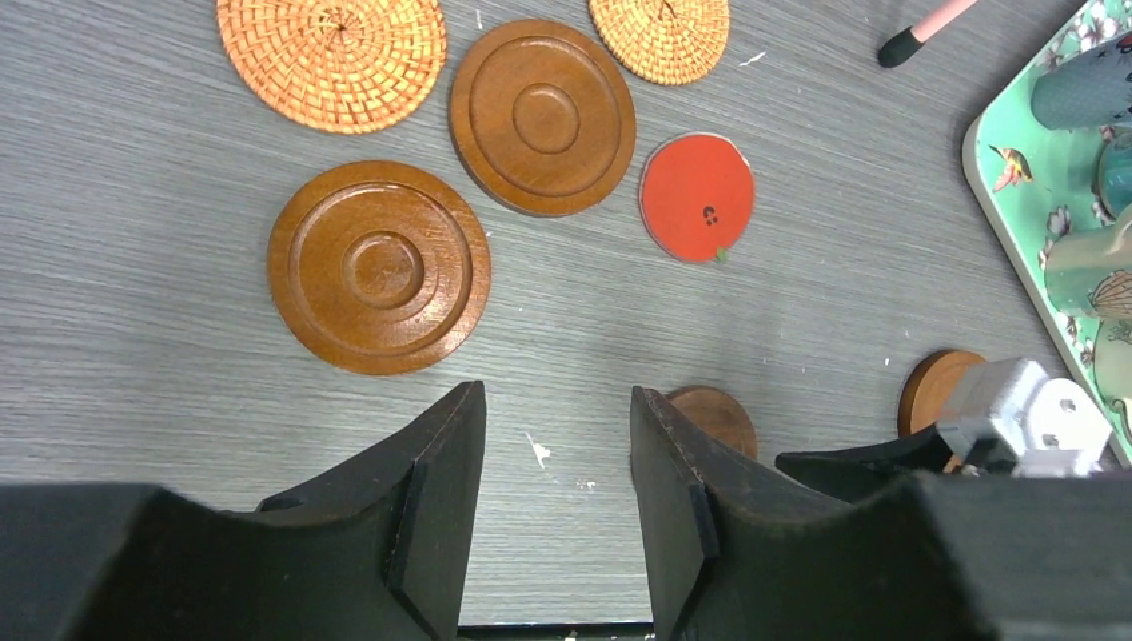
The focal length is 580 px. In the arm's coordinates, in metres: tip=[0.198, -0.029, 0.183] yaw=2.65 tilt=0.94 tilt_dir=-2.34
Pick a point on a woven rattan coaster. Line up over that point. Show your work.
Woven rattan coaster: pixel (339, 59)
Spot straight below the gripper: (447, 361)
Gap right in the image ~ -0.054 m
Gap up in the image ~ 0.152 m
Image right, in the arm's axes = (cos(yaw), sin(yaw)) = (cos(2.65), sin(2.65)) = (-0.882, 0.472)
Image up, in the arm's axes = (-sin(yaw), cos(yaw)) = (-0.472, -0.882)
Move = gap right * image right + gap up * image up = -0.054 * (-0.882, 0.472) + 0.152 * (-0.472, -0.882) = (-0.024, -0.160) m
Goal = tip + move = (0.198, -0.029) + (-0.024, -0.160) = (0.174, -0.189) m
Distance to move = sqrt((-0.024)**2 + (-0.160)**2) = 0.162 m
Lined up before moving (within 0.02 m)? 0.162 >= 0.02, so no
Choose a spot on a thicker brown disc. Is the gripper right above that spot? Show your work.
Thicker brown disc: pixel (709, 406)
Spot straight below the gripper: (447, 361)
Gap right in the image ~ 0.168 m
Gap up in the image ~ -0.032 m
Image right, in the arm's axes = (cos(yaw), sin(yaw)) = (cos(2.65), sin(2.65)) = (-0.882, 0.472)
Image up, in the arm's axes = (-sin(yaw), cos(yaw)) = (-0.472, -0.882)
Move = gap right * image right + gap up * image up = 0.168 * (-0.882, 0.472) + (-0.032) * (-0.472, -0.882) = (-0.133, 0.108) m
Goal = tip + move = (0.198, -0.029) + (-0.133, 0.108) = (0.065, 0.079) m
Distance to move = sqrt((-0.133)**2 + 0.108**2) = 0.171 m
Lined up (within 0.02 m)? 0.171 >= 0.02, so no
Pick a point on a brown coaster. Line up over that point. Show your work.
Brown coaster: pixel (379, 263)
Spot straight below the gripper: (447, 361)
Gap right in the image ~ -0.034 m
Gap up in the image ~ 0.050 m
Image right, in the arm's axes = (cos(yaw), sin(yaw)) = (cos(2.65), sin(2.65)) = (-0.882, 0.472)
Image up, in the arm's axes = (-sin(yaw), cos(yaw)) = (-0.472, -0.882)
Move = gap right * image right + gap up * image up = -0.034 * (-0.882, 0.472) + 0.050 * (-0.472, -0.882) = (0.006, -0.060) m
Goal = tip + move = (0.198, -0.029) + (0.006, -0.060) = (0.204, -0.089) m
Distance to move = sqrt(0.006**2 + (-0.060)**2) = 0.060 m
Lined up before moving (within 0.02 m)? 0.060 >= 0.02, so no
